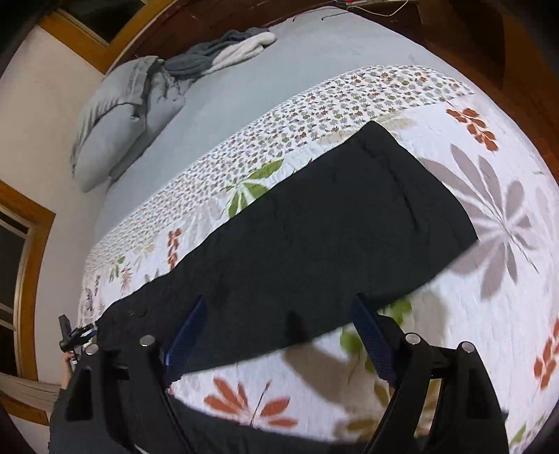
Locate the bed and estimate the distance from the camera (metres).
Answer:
[245, 87], 0.544 metres

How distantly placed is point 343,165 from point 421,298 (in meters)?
0.186

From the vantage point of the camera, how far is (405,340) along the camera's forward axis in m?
0.066

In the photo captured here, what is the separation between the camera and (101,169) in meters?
0.815

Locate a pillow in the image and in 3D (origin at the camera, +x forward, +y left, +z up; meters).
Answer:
(115, 129), at (0.667, 0.739, 0.493)

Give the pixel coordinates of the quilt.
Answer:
[489, 314]

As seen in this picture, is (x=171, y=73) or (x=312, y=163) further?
(x=171, y=73)

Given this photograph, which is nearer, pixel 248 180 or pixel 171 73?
pixel 248 180

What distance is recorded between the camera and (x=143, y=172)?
73.7cm

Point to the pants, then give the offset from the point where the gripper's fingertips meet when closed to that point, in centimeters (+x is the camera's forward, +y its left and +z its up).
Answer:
[314, 244], offset (11.6, -4.0, 2.9)

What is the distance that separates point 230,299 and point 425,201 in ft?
0.892

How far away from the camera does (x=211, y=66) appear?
0.765 m

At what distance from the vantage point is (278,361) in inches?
8.72

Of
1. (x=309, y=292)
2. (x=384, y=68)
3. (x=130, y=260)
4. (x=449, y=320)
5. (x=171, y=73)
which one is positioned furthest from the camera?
(x=171, y=73)

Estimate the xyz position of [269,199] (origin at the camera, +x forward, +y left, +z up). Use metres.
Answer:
(0.311, 0.014, 0.056)

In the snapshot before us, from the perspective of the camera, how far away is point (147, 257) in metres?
0.503

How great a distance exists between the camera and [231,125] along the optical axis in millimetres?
488

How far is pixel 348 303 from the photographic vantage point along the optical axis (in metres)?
0.204

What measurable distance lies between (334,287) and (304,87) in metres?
0.426

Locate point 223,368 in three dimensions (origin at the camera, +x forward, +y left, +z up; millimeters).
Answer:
(256, 79, -184)

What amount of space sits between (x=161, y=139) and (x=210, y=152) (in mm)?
497
